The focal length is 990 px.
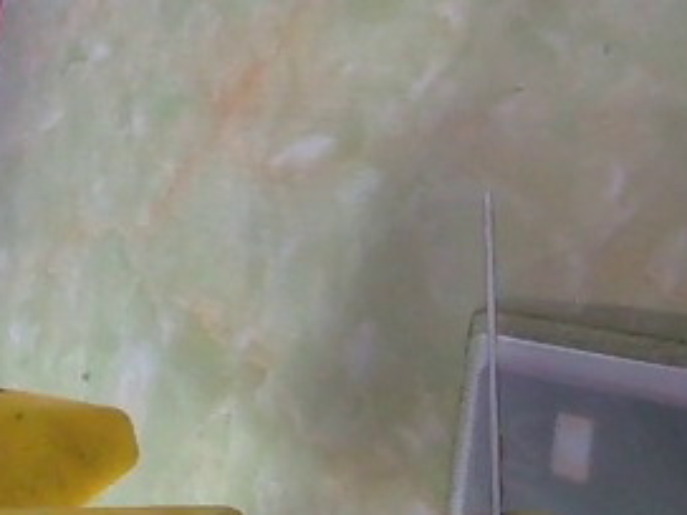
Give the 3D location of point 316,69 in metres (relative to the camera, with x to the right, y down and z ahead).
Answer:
(-0.007, -0.053, 0.275)

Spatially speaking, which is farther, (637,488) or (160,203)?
(160,203)

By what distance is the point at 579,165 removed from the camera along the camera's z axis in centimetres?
19.4

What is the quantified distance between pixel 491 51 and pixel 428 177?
0.110 feet

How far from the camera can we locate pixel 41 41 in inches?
18.01

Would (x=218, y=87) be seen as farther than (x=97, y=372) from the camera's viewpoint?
No

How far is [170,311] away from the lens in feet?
1.075

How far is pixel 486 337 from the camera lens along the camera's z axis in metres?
0.206

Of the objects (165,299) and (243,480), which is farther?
(165,299)

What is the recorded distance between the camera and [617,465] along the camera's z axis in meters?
0.165

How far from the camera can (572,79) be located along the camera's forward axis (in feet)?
0.649

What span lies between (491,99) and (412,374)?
6.5cm

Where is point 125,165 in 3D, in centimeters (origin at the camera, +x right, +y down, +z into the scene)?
(-7.8, -3.4, 36.9)

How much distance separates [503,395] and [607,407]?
26 millimetres

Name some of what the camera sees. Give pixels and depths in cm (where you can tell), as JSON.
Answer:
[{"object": "thin credit card", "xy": [493, 342]}, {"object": "grey card", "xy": [609, 460], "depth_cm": 16.6}]

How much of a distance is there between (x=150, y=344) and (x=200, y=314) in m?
0.034

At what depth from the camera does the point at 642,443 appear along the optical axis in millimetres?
161

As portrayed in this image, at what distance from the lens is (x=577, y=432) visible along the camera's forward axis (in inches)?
6.80
